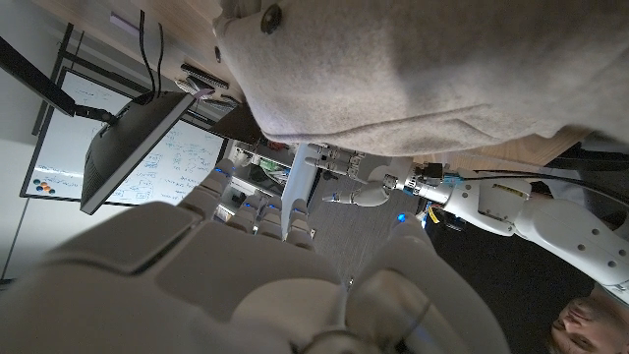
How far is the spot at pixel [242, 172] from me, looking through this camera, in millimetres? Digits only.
2477
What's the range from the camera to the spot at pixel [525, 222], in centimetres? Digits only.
31.7
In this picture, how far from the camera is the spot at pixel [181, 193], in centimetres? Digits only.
197.9
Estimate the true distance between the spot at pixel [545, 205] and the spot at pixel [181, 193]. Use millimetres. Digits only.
2249
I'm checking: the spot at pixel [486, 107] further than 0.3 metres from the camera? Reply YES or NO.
NO
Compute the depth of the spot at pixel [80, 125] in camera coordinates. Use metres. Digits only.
1.425
